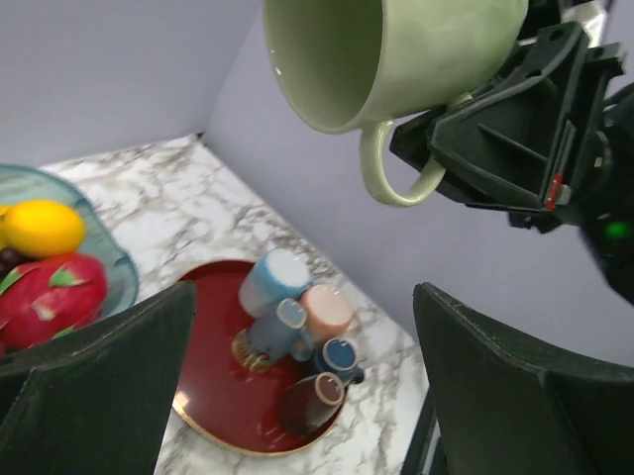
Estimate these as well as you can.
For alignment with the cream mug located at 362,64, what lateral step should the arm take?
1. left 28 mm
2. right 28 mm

2

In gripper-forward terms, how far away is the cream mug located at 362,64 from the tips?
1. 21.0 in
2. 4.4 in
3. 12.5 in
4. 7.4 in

2

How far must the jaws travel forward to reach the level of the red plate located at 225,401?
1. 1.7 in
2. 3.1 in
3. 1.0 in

2

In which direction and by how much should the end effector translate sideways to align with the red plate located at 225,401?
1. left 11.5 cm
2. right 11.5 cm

1

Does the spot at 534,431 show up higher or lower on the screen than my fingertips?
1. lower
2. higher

1

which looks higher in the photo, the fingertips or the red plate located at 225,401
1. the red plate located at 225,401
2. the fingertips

2

